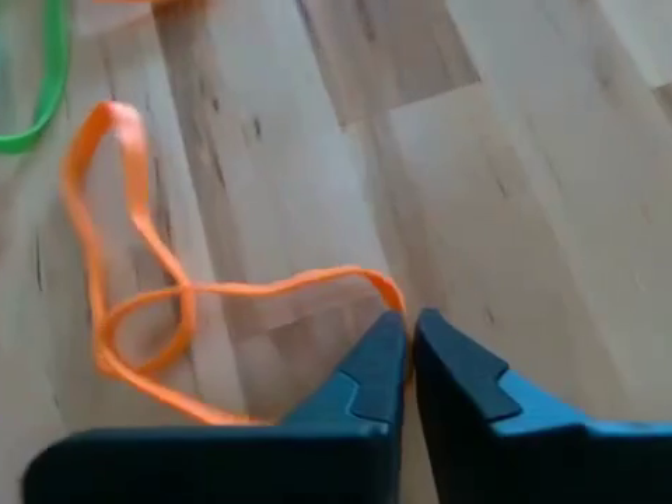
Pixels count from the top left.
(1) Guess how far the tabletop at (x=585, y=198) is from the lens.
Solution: 115 millimetres
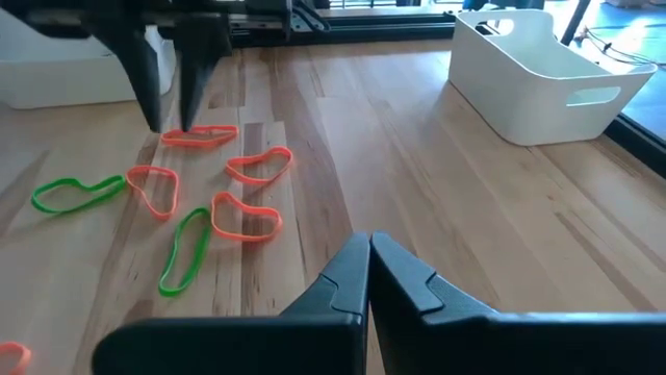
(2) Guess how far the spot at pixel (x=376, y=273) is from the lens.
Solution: 86 millimetres
